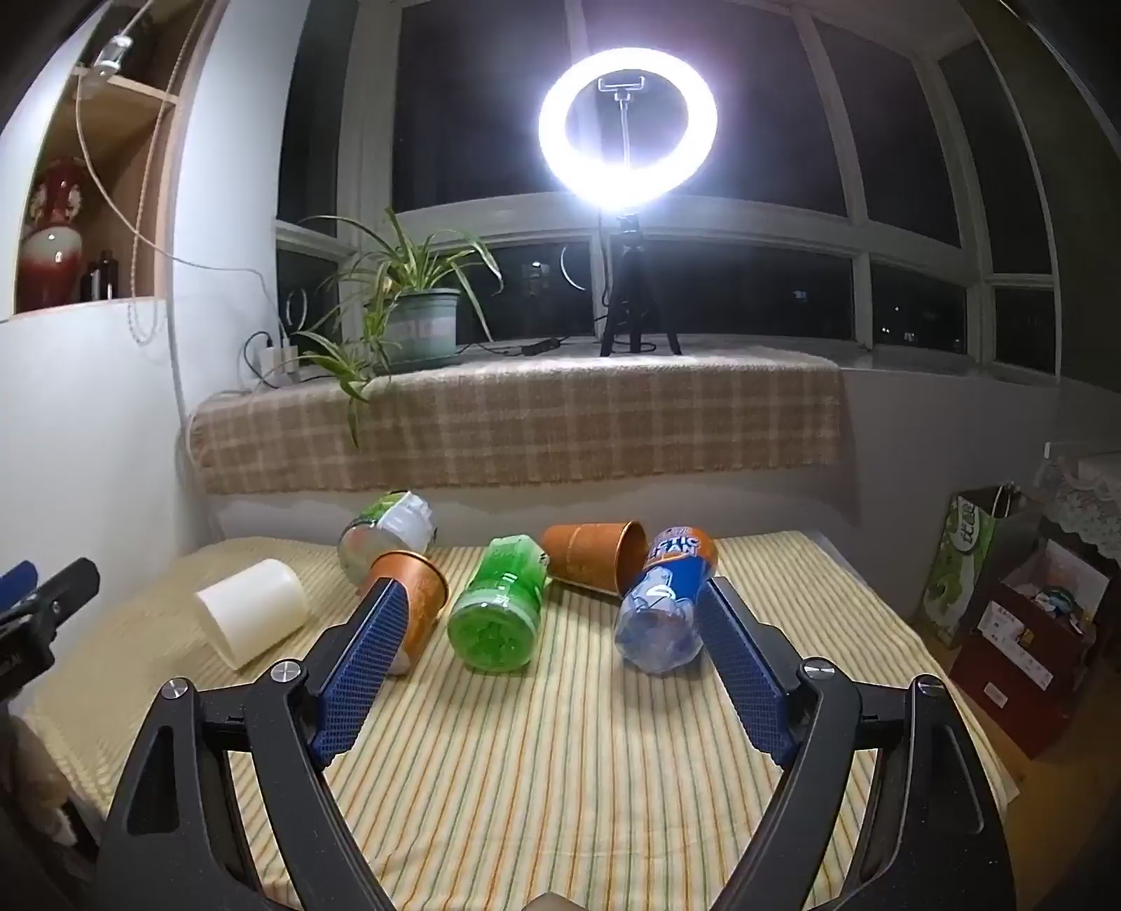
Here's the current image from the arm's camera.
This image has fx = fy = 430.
> The green bottle at (496, 614) less wide than 10 cm?
Yes.
